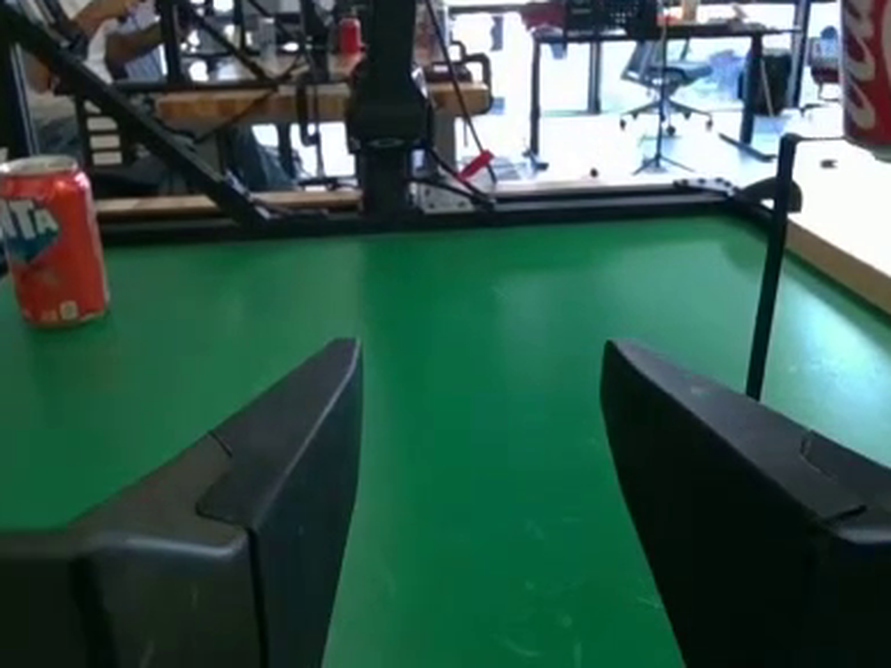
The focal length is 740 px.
<question>How far does the sixth red can located at column 47, row 242 lie from the point of view of this shot (m)? No need to be exact. Number only.</question>
<answer>0.55</answer>
<question>How long do you think the sixth red can located at column 47, row 242 is (m)? No need to be exact. Number only.</question>
<answer>0.13</answer>
